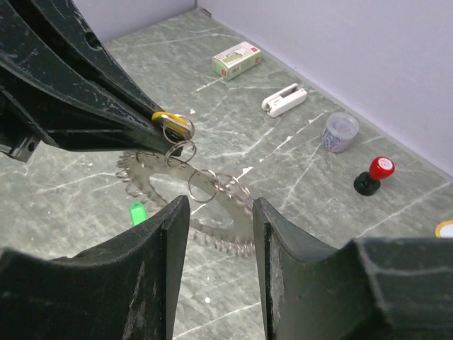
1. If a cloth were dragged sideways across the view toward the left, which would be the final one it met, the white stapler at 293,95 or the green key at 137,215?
the green key
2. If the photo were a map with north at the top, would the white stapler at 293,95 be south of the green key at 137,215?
no
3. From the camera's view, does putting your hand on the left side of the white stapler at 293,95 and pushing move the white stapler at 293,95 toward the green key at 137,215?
no
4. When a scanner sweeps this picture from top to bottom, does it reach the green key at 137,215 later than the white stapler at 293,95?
yes
